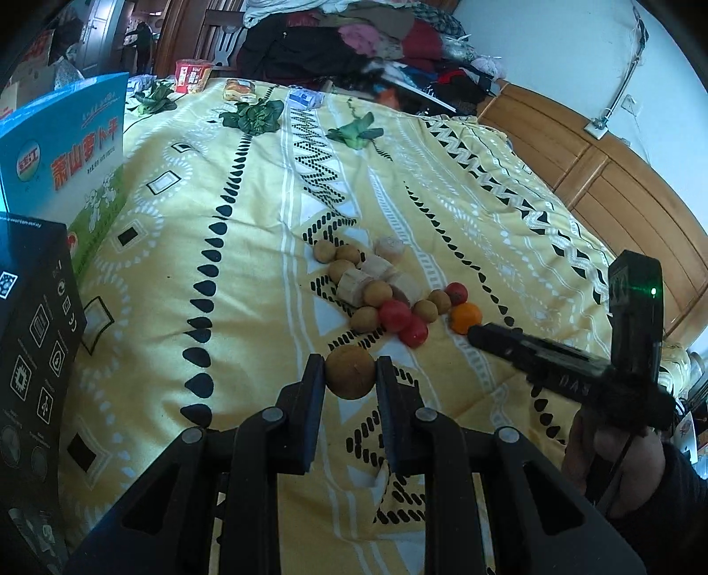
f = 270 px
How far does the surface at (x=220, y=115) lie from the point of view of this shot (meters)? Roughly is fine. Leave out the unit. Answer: 0.39
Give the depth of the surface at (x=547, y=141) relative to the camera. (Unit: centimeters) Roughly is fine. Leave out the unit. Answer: 78
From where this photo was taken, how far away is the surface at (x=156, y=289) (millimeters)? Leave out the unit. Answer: 165
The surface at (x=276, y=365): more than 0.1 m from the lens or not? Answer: yes
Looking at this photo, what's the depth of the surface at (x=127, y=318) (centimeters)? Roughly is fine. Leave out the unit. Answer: 14
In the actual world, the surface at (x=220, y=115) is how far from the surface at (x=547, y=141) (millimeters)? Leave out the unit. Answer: 1169
